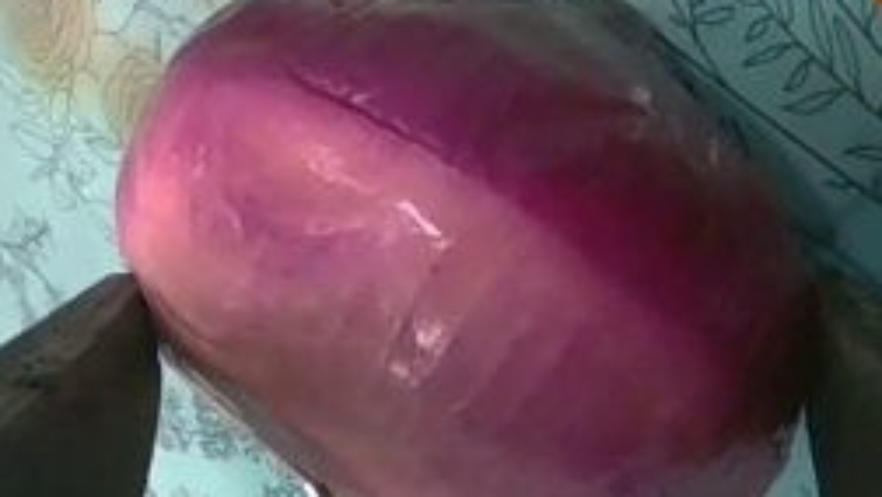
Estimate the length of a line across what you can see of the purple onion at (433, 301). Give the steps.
Real span ~ 5.4 cm
Edge pixels: (260, 437), (691, 101)
Span in pixels = sqrt((691 - 260)**2 + (437 - 101)**2) = 546 px
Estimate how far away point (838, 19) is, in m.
0.15
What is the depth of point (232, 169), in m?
0.13
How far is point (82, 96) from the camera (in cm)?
26.6
